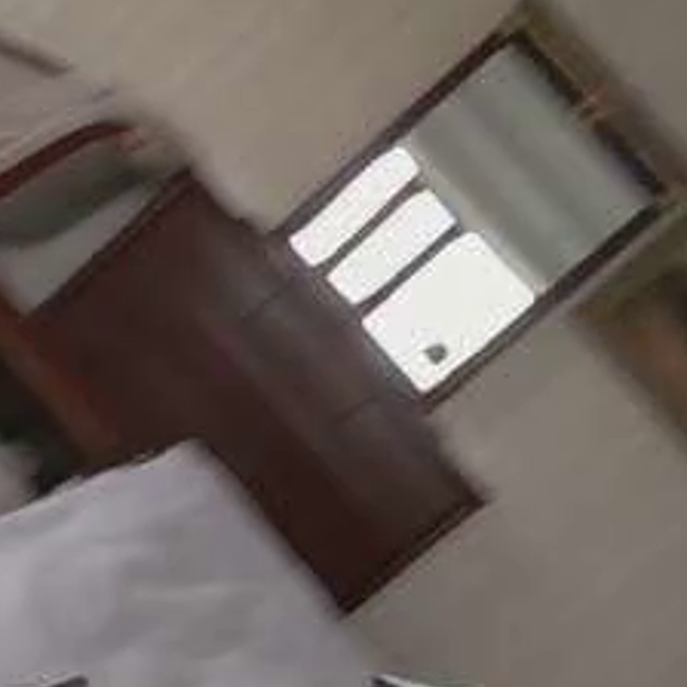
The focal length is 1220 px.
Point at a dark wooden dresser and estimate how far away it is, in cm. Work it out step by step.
Pixel: (197, 332)
Edges: (113, 247), (407, 559)
Apparent span = √((407 − 113)² + (559 − 247)²) = 429 px
Physical span ≈ 111.6 cm
Depth = focal length × physical span ÷ apparent span = 1220 × 111.6 ÷ 429 = 317.4 cm
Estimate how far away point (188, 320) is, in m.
3.158
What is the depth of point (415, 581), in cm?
360.9
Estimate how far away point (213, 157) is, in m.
3.566
